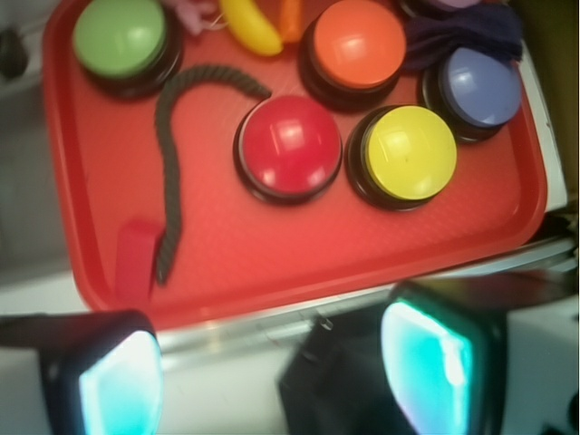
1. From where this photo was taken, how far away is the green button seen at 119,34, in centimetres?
The green button seen at 119,34 appears at a camera distance of 21.1 cm.
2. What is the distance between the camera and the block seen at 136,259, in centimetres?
From the viewpoint of this photo, the block seen at 136,259 is 23.1 cm away.
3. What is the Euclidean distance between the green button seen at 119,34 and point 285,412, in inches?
A straight line from the green button seen at 119,34 to point 285,412 would be 12.4 in long.
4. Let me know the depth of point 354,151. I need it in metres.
Point 354,151 has a depth from the camera of 0.232 m.
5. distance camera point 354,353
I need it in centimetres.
Point 354,353 lies at roughly 21.0 cm from the camera.
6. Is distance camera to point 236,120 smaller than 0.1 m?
No
